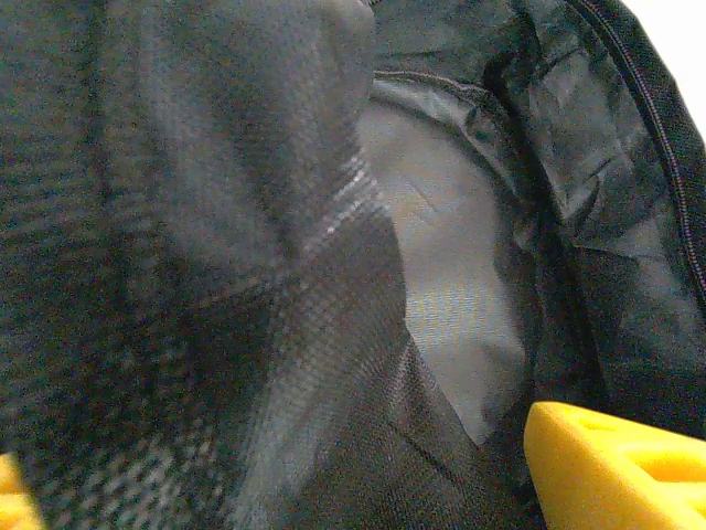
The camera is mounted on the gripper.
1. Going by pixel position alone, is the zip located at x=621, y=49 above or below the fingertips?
above
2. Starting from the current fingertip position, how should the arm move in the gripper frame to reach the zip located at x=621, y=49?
11.3 cm right, 7.2 cm up, 14.2 cm forward
